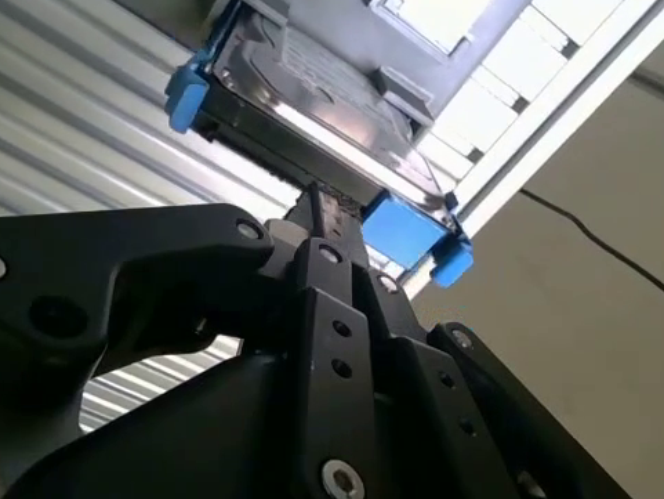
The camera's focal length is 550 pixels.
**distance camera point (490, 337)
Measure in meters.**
1.56 metres

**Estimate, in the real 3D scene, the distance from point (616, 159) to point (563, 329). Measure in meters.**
0.51 metres

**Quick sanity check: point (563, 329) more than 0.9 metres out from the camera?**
Yes

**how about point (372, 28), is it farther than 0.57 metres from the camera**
No

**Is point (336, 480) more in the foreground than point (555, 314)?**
Yes

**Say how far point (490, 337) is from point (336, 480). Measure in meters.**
1.58 metres

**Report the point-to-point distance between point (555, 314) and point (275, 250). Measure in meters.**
1.55 metres

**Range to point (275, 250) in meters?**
0.12 metres

